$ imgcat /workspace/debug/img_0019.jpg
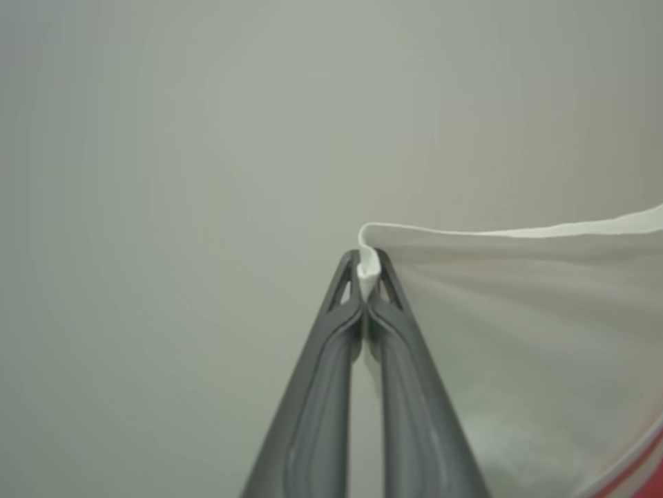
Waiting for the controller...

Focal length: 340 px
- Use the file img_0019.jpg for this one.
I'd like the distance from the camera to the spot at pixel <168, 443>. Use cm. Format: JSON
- {"result_cm": 40.8}
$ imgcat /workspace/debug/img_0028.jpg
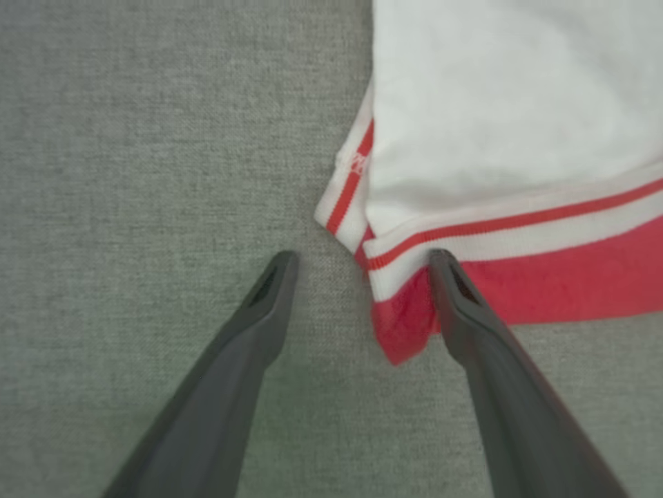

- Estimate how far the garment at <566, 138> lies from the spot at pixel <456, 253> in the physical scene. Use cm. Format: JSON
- {"result_cm": 4.7}
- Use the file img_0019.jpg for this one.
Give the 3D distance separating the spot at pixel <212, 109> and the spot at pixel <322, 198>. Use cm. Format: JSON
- {"result_cm": 15.6}
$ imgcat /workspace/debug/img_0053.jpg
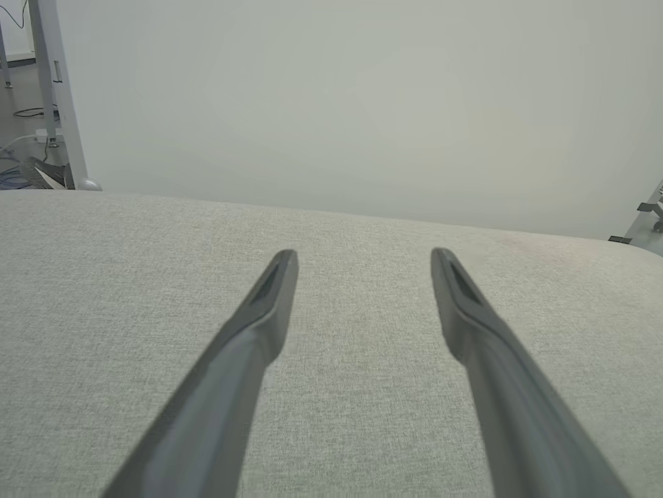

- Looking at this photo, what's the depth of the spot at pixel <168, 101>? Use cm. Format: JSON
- {"result_cm": 58.9}
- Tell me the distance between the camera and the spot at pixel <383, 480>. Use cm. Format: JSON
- {"result_cm": 18.8}
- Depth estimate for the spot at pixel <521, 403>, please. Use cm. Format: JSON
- {"result_cm": 5.9}
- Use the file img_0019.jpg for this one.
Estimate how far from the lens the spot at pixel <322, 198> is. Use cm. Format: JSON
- {"result_cm": 39.6}
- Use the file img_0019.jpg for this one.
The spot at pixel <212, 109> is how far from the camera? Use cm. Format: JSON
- {"result_cm": 37.4}
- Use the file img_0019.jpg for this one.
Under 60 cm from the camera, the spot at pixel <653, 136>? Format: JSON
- {"result": true}
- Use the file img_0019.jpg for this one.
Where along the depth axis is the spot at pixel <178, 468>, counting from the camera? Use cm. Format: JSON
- {"result_cm": 41.2}
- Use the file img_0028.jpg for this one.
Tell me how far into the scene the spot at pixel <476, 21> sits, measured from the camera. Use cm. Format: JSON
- {"result_cm": 9.1}
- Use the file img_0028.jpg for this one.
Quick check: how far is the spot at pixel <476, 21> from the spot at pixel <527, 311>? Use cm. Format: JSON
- {"result_cm": 8.7}
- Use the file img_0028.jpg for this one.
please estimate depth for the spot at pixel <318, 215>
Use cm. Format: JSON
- {"result_cm": 9.8}
